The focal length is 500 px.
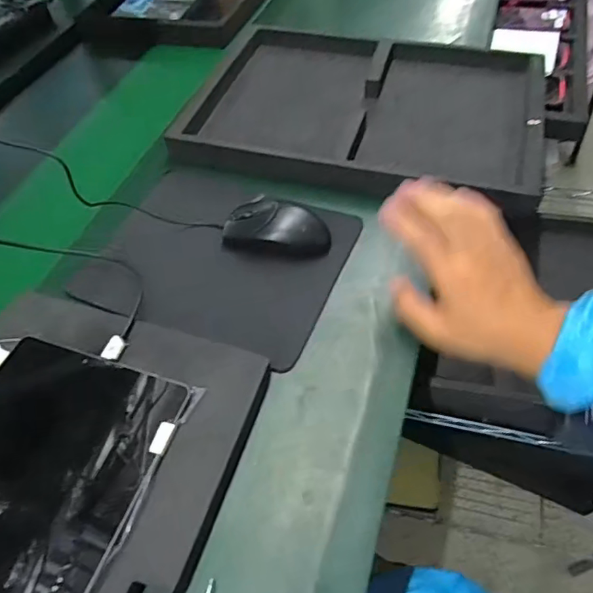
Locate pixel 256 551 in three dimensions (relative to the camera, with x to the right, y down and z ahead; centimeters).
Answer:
(-2.9, 18.1, 35.8)

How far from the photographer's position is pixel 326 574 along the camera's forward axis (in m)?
0.347

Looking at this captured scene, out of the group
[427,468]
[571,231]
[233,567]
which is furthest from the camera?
[427,468]

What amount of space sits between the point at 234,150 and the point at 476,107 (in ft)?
1.016

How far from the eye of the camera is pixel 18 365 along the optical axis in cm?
76.3

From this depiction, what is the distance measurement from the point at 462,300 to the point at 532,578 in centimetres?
76.1

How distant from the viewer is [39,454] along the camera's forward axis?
0.769 m

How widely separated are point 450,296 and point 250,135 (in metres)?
0.345

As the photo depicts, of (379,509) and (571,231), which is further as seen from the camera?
(571,231)

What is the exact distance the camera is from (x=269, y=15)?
3.040ft

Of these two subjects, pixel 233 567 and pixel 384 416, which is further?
pixel 384 416

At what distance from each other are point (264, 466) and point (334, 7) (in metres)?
0.976

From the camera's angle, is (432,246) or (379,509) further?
(432,246)

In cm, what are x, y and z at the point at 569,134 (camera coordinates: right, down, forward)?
(37.7, -22.4, 69.7)

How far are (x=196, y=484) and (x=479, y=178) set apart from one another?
44.2 centimetres

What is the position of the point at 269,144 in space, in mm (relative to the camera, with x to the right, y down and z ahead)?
(-32, -183, 607)

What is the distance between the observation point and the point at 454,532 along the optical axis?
98.2cm

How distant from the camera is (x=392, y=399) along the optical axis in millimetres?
427

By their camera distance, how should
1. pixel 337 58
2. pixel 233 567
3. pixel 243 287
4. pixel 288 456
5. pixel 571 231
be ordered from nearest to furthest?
1. pixel 233 567
2. pixel 288 456
3. pixel 243 287
4. pixel 571 231
5. pixel 337 58

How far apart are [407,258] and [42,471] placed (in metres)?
0.661

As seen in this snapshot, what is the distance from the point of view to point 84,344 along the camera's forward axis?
17.20 inches

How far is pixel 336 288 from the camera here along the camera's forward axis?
0.503 meters

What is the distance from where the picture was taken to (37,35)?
897 mm
